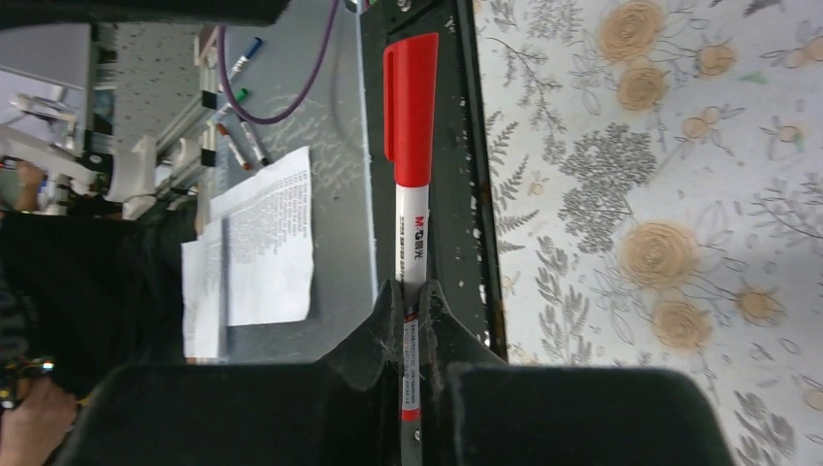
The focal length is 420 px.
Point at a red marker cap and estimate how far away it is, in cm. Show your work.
Pixel: (410, 55)
Edges: (404, 185), (411, 38)
Span in pixels = sqrt((411 - 404)**2 + (185 - 38)**2) = 147 px
Physical span ~ 4.0 cm
Depth = focal length * physical span / span in pixels = 420 * 4.0 / 147 = 11.4 cm
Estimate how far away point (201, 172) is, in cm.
73.1
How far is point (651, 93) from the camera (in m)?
0.259
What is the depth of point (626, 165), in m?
0.266
